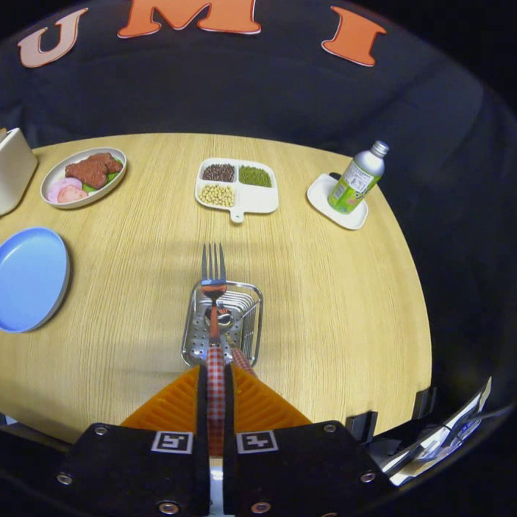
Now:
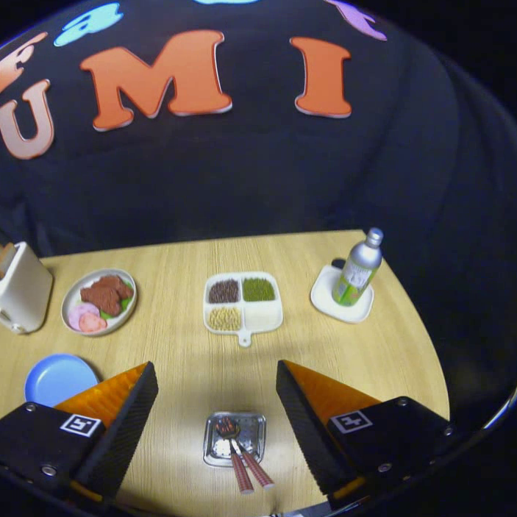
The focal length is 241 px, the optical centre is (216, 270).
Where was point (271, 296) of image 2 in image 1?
[267, 183]
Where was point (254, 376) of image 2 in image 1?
[242, 255]
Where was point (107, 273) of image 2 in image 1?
[97, 152]
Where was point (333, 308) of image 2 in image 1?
[328, 211]
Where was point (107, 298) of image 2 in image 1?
[93, 171]
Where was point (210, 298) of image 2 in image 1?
[204, 176]
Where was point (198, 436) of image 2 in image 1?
[177, 315]
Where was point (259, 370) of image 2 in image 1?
[249, 251]
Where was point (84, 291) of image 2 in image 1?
[69, 167]
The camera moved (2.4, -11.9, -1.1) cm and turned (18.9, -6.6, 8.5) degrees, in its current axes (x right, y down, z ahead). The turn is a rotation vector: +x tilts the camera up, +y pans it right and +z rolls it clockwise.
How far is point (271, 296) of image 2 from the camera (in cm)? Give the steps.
Same point in image 1: (267, 183)
Lens distortion: too large to triangulate
Depth by eye ~ 48.2 cm
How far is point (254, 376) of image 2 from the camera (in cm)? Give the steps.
Same point in image 1: (242, 255)
Lens distortion: too large to triangulate
Depth by eye ~ 37.0 cm
